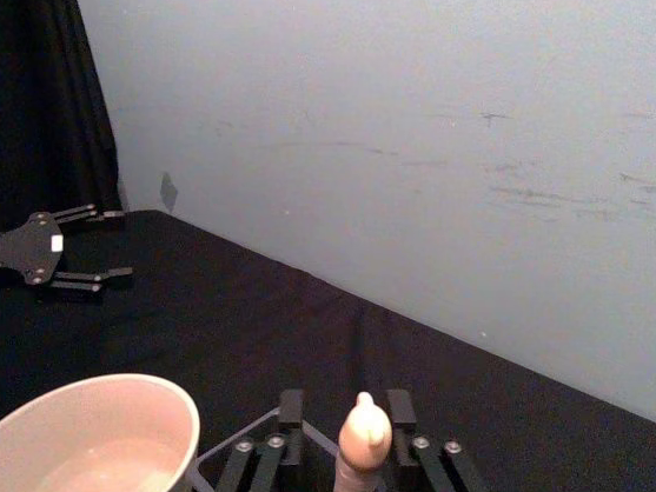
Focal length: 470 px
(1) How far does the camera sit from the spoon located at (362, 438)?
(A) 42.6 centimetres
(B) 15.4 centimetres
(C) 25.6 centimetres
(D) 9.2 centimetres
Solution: (B) 15.4 centimetres
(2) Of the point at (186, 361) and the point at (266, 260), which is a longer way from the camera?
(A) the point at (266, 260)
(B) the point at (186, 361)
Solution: (A) the point at (266, 260)
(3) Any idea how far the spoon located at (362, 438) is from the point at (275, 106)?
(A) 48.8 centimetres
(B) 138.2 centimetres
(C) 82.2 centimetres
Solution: (A) 48.8 centimetres
